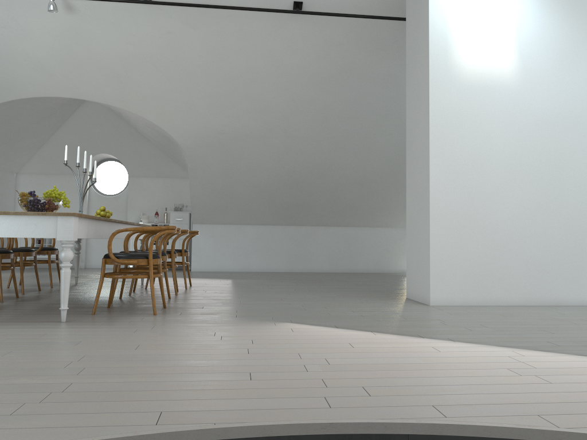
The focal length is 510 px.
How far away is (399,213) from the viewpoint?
9924 millimetres

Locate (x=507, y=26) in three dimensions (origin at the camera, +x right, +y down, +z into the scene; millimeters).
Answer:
(2226, -1858, 5297)

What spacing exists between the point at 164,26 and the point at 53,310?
3.99 m

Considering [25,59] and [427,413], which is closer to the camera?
[427,413]

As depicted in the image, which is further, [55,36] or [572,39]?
[55,36]

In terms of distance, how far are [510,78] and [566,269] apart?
205 centimetres

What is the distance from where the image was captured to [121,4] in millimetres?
6373

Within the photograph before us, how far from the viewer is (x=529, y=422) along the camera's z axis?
5.79ft

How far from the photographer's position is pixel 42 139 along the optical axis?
950 cm

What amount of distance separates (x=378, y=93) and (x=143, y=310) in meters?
4.90

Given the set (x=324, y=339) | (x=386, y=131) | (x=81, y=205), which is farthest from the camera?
(x=386, y=131)

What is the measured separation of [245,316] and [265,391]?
2046mm

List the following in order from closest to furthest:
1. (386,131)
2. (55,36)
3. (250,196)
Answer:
(55,36) < (386,131) < (250,196)

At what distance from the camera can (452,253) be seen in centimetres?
506

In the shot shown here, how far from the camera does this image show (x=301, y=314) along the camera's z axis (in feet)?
14.1

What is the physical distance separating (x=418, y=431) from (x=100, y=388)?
127 cm

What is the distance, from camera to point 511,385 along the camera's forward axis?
7.28 feet

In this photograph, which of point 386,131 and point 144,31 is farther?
point 386,131

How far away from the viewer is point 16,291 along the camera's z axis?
16.8 ft

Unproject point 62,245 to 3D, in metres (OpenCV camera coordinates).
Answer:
(-1.68, 0.30, 3.71)

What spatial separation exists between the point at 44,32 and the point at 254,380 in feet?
20.1

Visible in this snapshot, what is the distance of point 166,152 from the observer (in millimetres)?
9804

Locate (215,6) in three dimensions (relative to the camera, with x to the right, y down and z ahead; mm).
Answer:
(-964, -2468, 6306)
